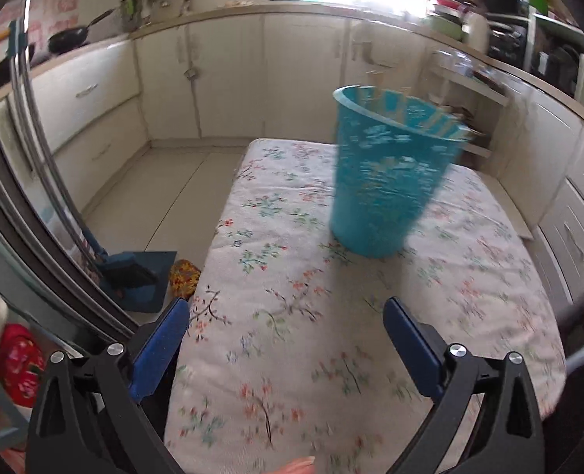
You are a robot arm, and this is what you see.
what depth is the spot at x=401, y=98 at Answer: Somewhere near 21.6 cm.
What's the distance from my viewpoint to the spot at x=319, y=187? Answer: Depth: 34.1 cm.
How much distance separates the camera from the spot at x=151, y=127? Answer: It's roughly 115.0 cm from the lens.
Check which of the spot at x=241, y=423 and the spot at x=410, y=119 is farther from the camera. Answer: The spot at x=410, y=119, by depth.
How far away from the viewer does the spot at x=356, y=380 sit? Answer: Somewhere near 17.2 cm.
Compute the norm of the vector from the spot at x=241, y=423 to the spot at x=319, y=187. Answer: Looks like 30.4 cm.
Find the depth of the spot at x=225, y=134. Answer: 119.1 cm.
